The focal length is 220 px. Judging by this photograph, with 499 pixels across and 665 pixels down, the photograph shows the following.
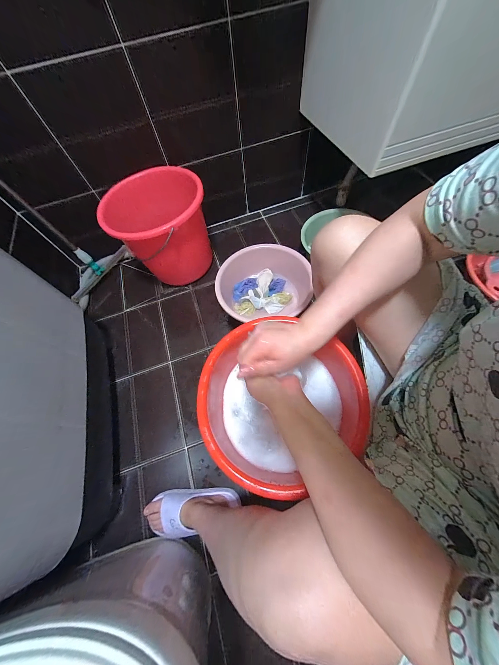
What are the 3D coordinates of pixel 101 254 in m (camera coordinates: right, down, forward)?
(-0.746, -0.393, 1.083)

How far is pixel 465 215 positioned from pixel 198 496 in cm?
77.3

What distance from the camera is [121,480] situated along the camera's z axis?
66.8 centimetres

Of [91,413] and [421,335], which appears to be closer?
[421,335]

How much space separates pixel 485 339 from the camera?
0.243m

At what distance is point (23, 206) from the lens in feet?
2.489

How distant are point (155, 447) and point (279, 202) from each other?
4.085 ft

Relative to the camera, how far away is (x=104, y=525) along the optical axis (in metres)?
0.598

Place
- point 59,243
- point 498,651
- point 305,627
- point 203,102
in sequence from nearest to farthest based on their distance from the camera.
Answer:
point 498,651, point 305,627, point 203,102, point 59,243

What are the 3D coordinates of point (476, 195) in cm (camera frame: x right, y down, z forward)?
(22.6, -13.7, 21.5)

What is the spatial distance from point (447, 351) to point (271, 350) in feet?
1.019

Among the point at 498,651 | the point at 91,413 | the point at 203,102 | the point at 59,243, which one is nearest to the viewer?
the point at 498,651

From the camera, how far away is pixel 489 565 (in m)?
0.234

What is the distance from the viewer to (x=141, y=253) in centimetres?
77.8

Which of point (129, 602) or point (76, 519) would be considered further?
point (76, 519)

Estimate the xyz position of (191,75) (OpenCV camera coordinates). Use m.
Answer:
(-0.192, -0.855, 0.716)

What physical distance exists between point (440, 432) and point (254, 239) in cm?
102.8

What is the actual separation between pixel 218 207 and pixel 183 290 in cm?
50.1

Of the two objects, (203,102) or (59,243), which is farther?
(59,243)

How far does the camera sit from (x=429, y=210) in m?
0.256

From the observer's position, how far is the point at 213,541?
16.61 inches

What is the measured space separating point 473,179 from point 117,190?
0.991 meters

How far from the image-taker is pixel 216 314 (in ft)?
3.079
